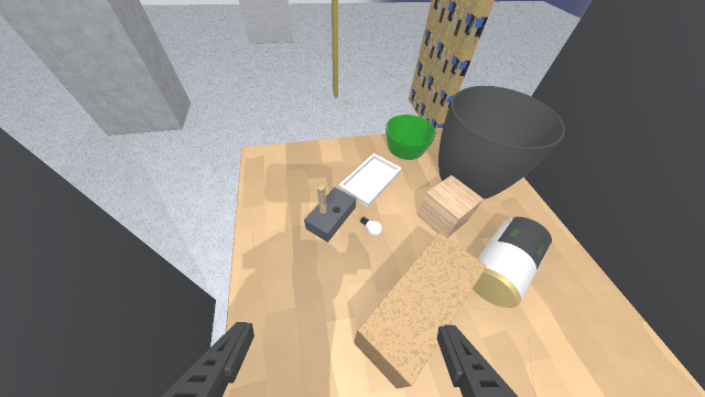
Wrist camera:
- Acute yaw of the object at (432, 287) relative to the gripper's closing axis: 48°
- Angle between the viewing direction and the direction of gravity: 38°
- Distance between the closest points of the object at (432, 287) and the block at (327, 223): 5 in
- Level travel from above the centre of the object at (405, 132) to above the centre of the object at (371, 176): 5 in
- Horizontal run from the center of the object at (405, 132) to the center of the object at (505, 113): 6 in
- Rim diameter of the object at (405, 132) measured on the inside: 4 in
